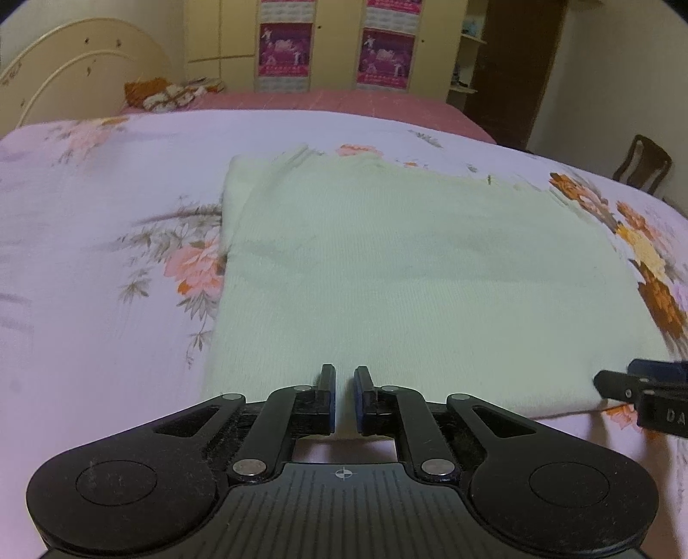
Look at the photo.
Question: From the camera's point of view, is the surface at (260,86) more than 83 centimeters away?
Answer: Yes

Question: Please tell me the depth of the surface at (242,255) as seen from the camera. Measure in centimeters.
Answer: 19.1 centimeters

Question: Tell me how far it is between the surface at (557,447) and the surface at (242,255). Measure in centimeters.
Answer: 18.5 centimeters

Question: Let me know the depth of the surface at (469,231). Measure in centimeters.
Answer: 24.5 centimeters

